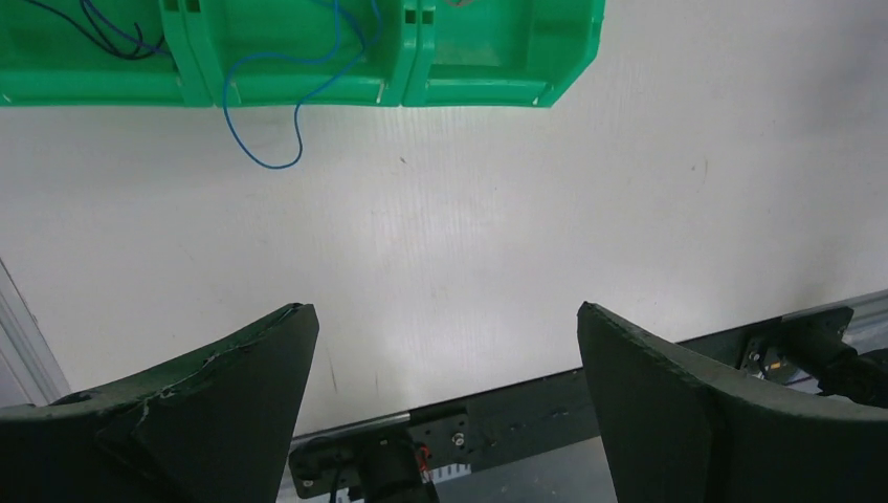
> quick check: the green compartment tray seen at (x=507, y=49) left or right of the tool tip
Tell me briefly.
To grasp the green compartment tray seen at (x=507, y=49), the jaws have to slide right.
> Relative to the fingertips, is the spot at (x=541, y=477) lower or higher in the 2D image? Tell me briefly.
The spot at (x=541, y=477) is lower in the 2D image.
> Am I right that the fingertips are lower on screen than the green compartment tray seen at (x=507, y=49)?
Yes.
